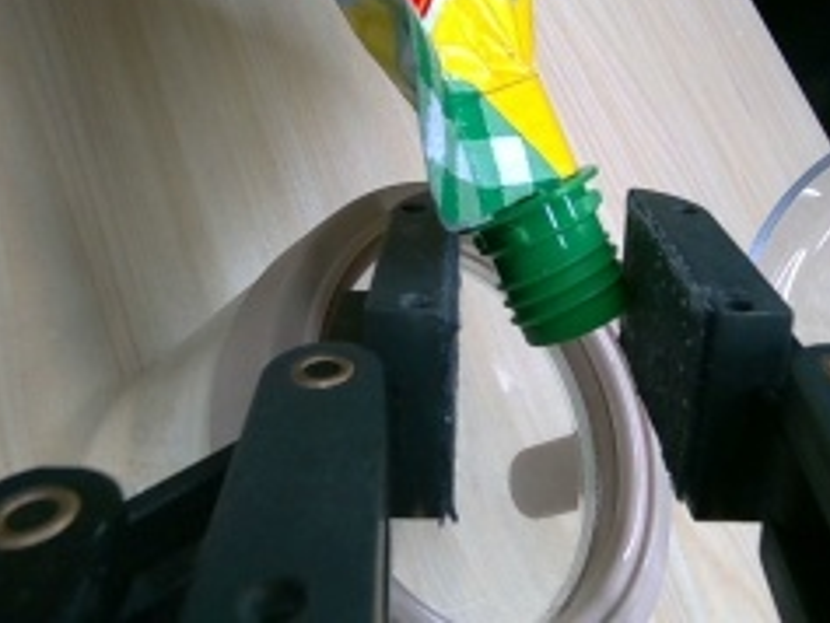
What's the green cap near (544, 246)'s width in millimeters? 14
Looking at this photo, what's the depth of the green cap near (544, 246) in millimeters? 90
